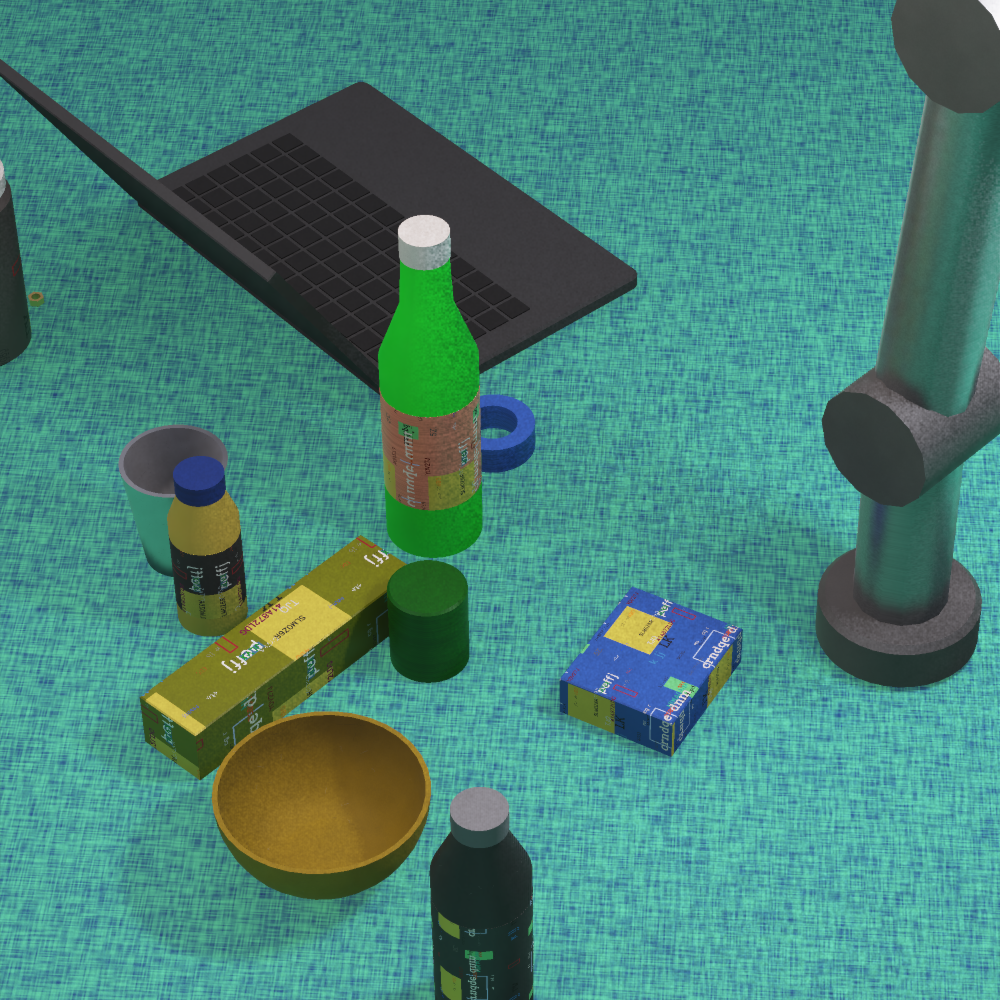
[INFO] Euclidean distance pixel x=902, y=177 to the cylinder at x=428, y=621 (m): 0.6
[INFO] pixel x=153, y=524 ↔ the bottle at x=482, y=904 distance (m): 0.4
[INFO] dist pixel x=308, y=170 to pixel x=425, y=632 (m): 0.5
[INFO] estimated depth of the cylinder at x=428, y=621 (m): 1.9
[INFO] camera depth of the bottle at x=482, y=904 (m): 1.6
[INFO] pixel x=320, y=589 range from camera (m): 1.9
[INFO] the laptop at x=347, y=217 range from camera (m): 2.2
